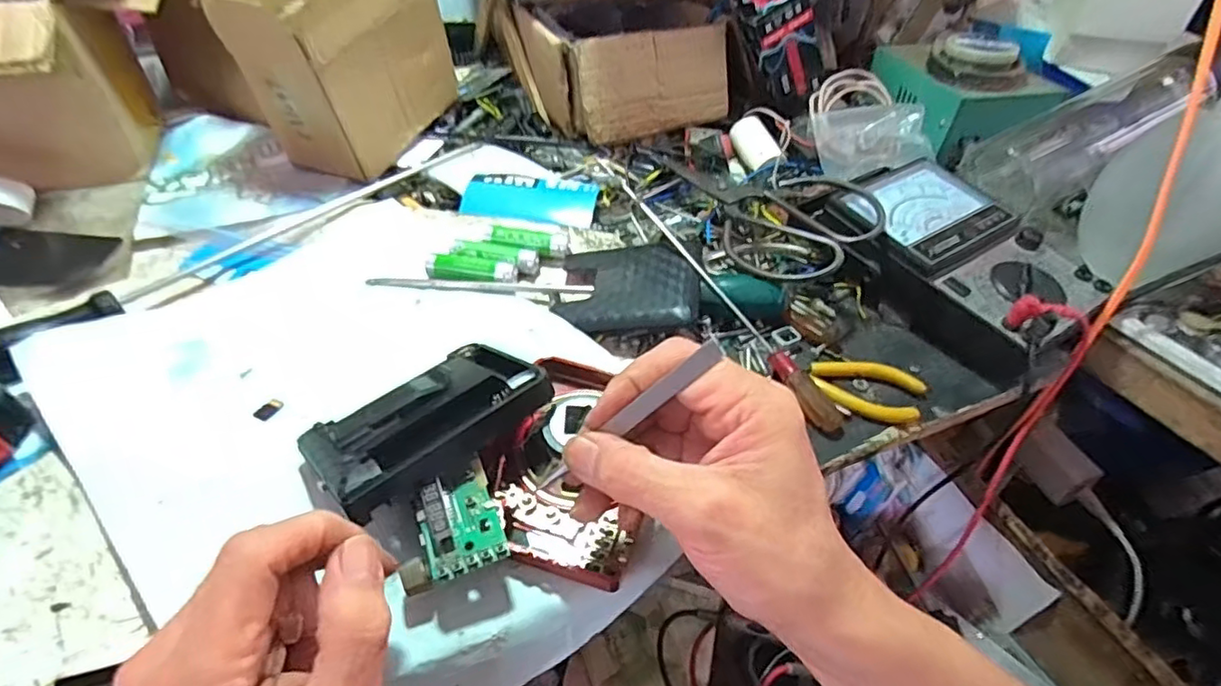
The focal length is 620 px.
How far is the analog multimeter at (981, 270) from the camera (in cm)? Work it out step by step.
Edge pixels: (878, 174), (1091, 310)
Actual size: about 17.8 cm
Size in the image = sqrt((1091 - 878)^2 + (310 - 174)^2) = 253 px
Depth = focal length * actual size / size in the image = 620 * 17.8 / 253 = 43.6 cm
